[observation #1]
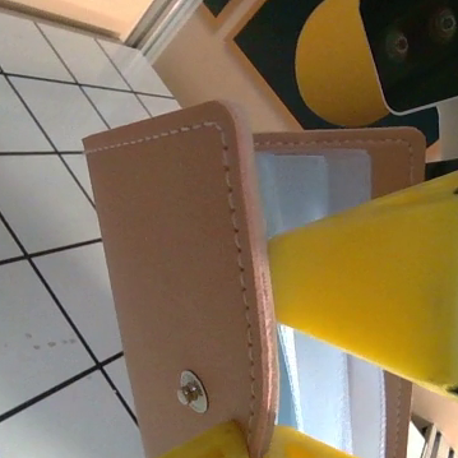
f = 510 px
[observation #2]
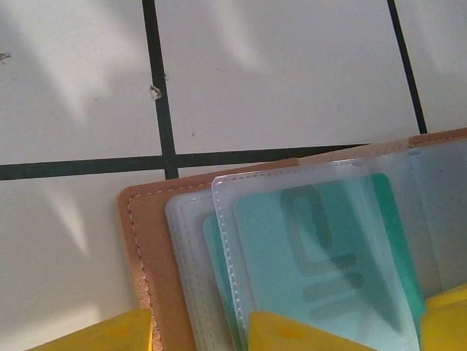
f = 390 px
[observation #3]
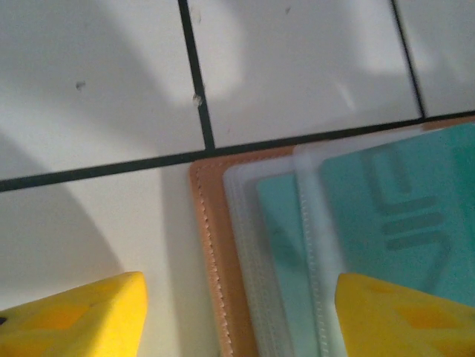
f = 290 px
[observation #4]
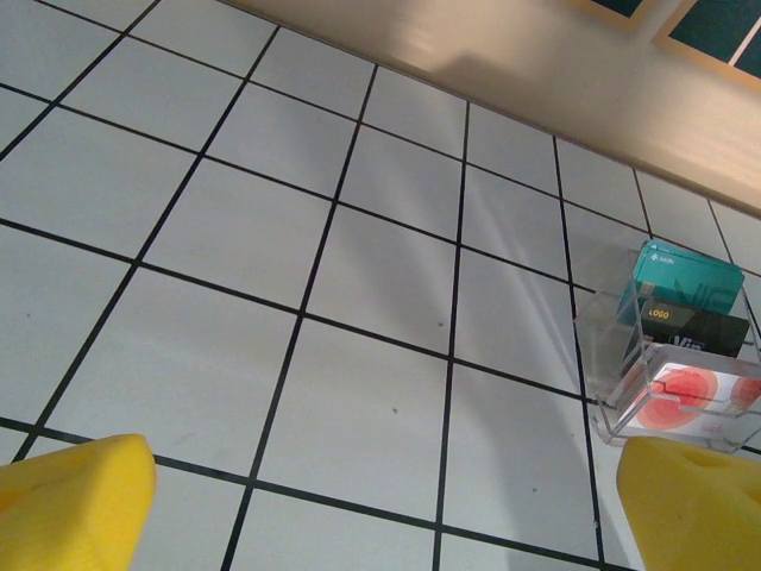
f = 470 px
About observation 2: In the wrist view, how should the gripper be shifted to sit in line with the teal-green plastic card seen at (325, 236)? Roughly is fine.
Right: 0.04 m; up: 0.01 m.
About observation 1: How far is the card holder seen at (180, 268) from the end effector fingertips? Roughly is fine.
0.04 m.
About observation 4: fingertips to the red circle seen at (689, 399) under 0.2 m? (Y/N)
N.
